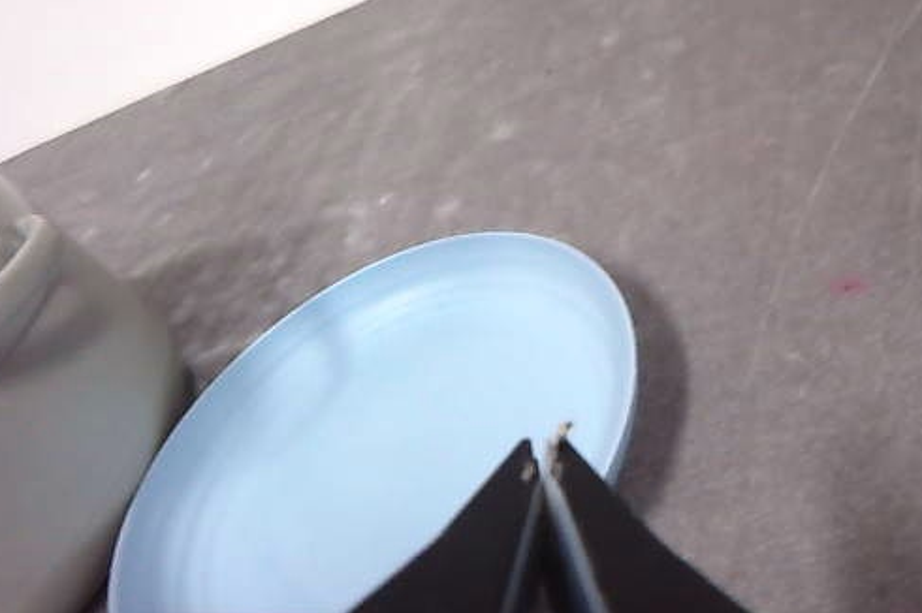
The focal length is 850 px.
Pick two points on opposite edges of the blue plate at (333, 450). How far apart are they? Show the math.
Physical size: about 19.9 cm
Opposite edges: (113, 564), (624, 302)
Size in pixels = sqrt((624 - 113)^2 + (564 - 302)^2) = 574 px
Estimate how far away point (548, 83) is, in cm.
48.2
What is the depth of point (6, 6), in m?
0.825
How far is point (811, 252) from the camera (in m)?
0.295
